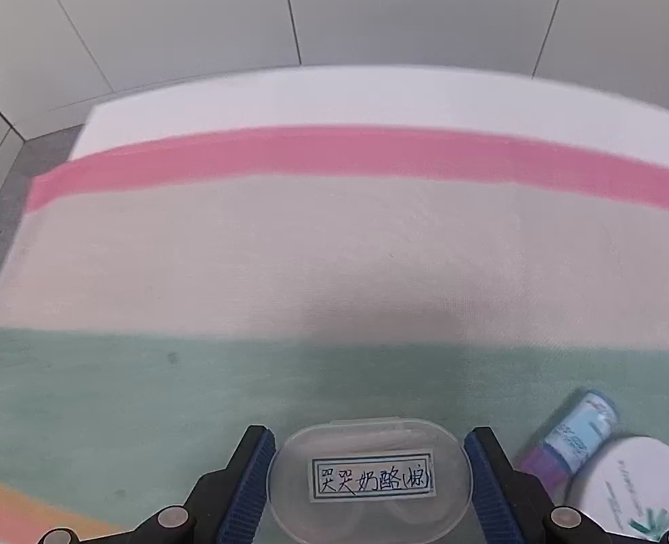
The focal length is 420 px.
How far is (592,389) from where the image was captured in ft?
0.453

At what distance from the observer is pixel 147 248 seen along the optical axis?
18.5 centimetres

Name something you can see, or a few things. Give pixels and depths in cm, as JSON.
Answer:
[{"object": "striped cloth", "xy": [369, 280], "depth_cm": 16.6}, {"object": "white jar", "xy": [633, 487], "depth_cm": 11.6}, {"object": "white desk", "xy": [301, 104], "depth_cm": 21.2}]

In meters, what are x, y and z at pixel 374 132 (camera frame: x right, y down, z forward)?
(0.019, -0.070, 0.198)

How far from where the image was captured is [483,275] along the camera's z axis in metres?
0.162

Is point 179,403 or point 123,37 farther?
point 123,37

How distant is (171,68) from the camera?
78.4 cm

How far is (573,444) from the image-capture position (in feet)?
0.427

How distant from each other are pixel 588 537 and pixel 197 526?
0.078 metres

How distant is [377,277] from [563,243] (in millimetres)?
85

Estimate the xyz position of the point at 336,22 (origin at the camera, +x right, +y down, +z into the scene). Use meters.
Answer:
(-0.005, -0.464, 0.669)

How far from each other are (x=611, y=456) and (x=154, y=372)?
0.191m

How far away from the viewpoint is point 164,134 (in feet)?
0.708

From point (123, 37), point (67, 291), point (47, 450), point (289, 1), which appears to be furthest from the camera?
point (123, 37)

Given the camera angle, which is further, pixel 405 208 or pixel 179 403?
pixel 405 208

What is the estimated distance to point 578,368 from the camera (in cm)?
14.2

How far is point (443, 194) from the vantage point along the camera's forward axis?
180 millimetres

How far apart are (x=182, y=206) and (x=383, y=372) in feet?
0.404
